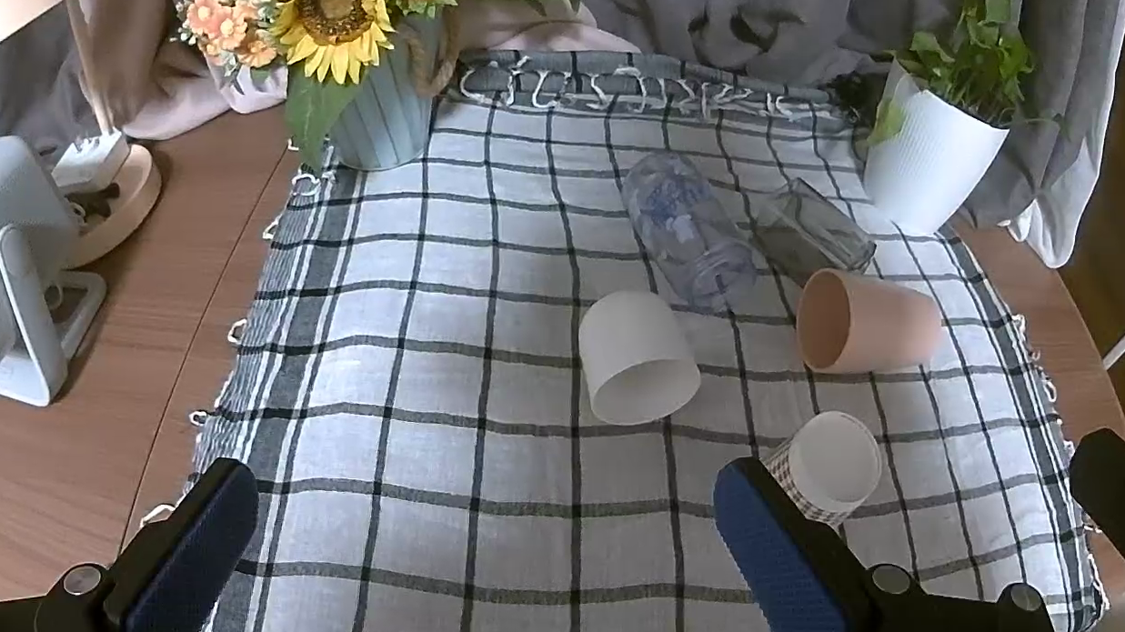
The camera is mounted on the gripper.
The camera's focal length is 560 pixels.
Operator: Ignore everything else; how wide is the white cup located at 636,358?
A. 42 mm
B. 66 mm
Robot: B
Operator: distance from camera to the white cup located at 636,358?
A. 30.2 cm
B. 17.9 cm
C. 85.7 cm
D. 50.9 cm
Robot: A
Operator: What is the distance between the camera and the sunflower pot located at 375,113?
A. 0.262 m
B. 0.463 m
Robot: B
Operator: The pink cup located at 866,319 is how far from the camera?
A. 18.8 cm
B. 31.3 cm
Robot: B
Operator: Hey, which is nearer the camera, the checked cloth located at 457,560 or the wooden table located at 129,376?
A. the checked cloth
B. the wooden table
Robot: A
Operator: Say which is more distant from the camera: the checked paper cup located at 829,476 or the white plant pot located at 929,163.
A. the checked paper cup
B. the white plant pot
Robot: B
